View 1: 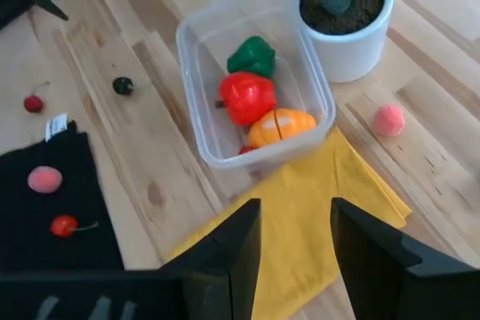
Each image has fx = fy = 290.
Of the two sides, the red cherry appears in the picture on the left.
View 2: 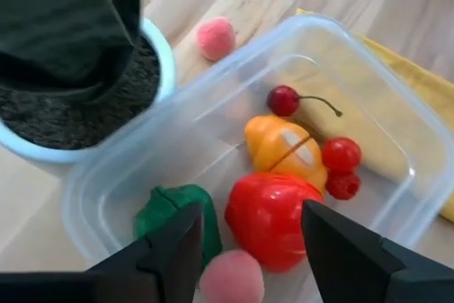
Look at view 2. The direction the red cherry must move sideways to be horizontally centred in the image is left.
